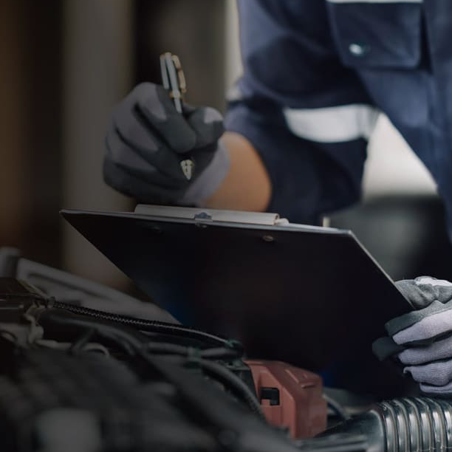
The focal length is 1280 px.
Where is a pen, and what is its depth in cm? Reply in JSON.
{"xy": [177, 96], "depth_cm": 125.2}
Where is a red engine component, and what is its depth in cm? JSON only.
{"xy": [290, 397], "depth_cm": 104.0}
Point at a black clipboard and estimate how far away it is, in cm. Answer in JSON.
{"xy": [255, 280], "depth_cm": 103.2}
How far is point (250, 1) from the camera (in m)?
1.586
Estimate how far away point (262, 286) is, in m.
1.036
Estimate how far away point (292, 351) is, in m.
1.116
